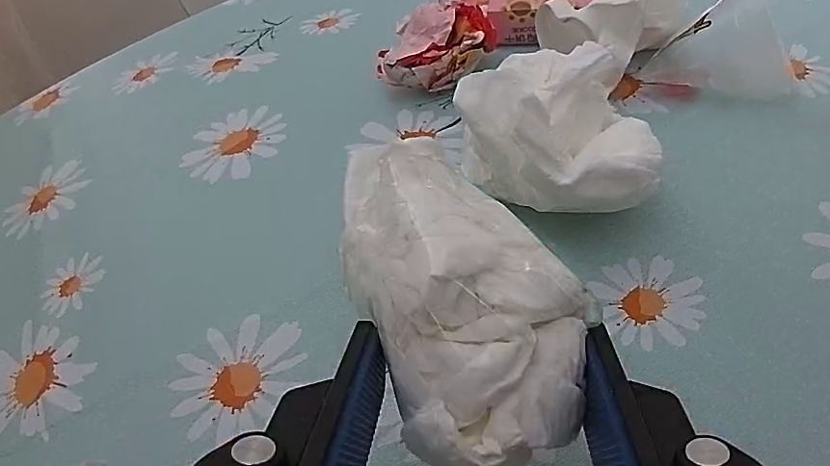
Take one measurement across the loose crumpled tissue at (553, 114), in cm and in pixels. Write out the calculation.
True size ~ 6.0 cm
Edges: (542, 49), (570, 209)
Apparent size = sqrt((570 - 542)**2 + (209 - 49)**2) = 162 px
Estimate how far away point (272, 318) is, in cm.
20.7
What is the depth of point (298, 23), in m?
0.39
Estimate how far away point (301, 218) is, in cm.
24.5
